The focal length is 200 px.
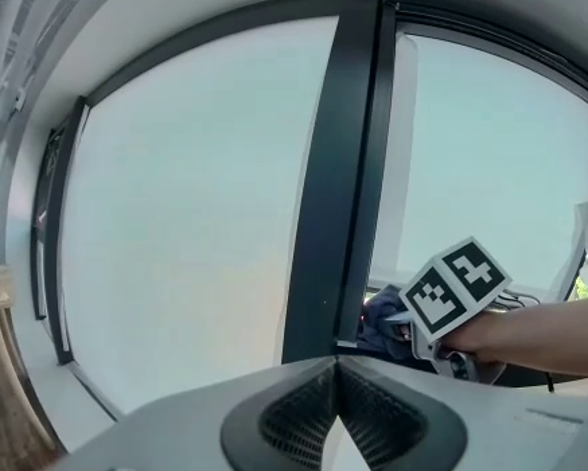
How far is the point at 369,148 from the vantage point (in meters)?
0.300

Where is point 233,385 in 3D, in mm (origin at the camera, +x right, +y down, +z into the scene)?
(-28, 61, 72)

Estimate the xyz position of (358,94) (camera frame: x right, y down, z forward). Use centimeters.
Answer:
(9.2, -22.8, 28.4)

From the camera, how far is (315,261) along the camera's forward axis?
0.949ft

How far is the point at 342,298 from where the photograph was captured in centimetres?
28.7

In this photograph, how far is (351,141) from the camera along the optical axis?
28.3cm

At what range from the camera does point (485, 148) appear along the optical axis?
0.389m

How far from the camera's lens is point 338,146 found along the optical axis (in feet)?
0.948

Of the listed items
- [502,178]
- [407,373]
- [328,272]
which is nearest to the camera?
[407,373]

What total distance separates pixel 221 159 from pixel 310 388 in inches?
21.25

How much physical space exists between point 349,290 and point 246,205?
1.036 ft

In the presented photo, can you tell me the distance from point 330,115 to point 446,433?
363 millimetres

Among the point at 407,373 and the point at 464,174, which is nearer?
the point at 407,373

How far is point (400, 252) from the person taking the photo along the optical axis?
0.544 meters

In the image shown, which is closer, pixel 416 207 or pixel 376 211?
pixel 376 211

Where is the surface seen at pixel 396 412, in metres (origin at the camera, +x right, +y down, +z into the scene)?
(0.035, 0.065, 0.051)

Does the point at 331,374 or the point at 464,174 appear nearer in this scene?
the point at 331,374

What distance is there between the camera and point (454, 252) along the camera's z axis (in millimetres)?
186

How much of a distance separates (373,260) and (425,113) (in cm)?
44.8

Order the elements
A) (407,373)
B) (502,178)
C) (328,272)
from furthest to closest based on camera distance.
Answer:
(502,178), (328,272), (407,373)

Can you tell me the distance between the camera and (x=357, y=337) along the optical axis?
0.939 ft

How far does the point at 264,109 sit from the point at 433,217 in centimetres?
52.8

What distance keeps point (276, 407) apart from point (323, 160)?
296 mm
